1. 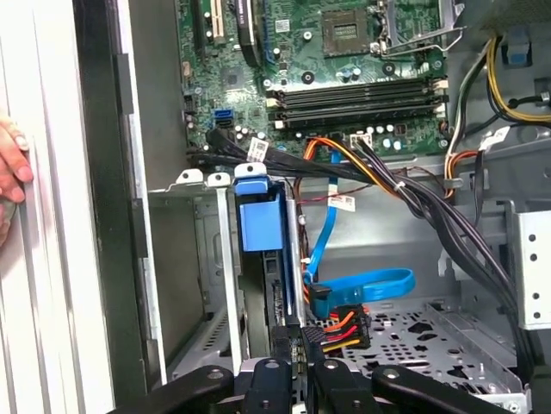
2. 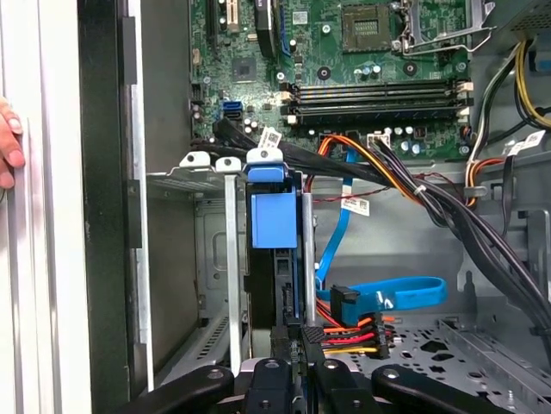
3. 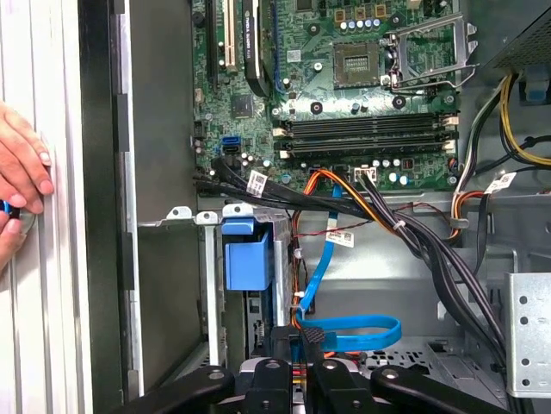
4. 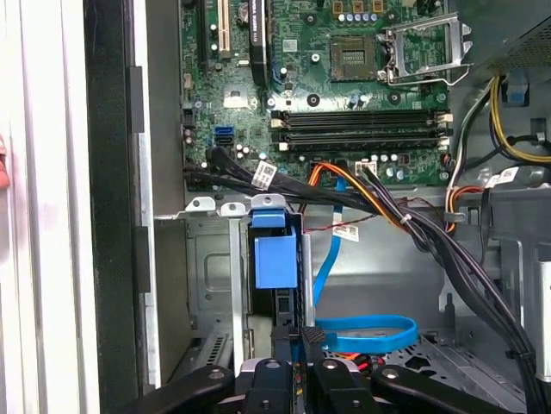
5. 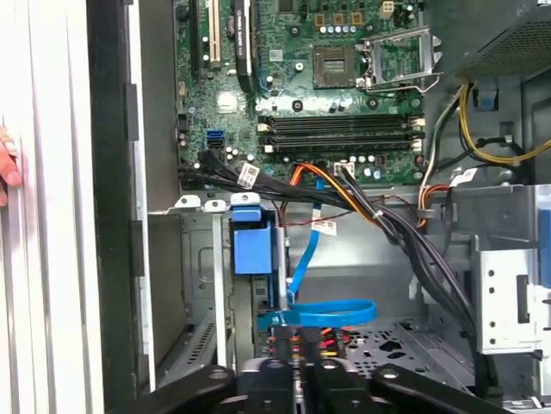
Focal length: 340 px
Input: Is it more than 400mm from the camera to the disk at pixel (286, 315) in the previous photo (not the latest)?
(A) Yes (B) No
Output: (B)
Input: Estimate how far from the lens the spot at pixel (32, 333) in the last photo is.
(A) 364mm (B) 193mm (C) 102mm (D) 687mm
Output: (A)
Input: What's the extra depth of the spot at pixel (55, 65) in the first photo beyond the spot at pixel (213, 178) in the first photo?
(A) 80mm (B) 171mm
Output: (B)
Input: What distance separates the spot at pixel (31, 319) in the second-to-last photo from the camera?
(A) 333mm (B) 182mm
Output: (A)
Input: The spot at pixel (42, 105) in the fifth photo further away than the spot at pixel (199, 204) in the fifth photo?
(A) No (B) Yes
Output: (B)
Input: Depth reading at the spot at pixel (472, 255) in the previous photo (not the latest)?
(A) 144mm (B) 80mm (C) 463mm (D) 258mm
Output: (D)
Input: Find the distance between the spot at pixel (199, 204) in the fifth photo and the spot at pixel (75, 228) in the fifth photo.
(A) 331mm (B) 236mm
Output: (B)
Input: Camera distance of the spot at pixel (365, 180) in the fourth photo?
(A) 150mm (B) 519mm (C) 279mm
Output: (C)
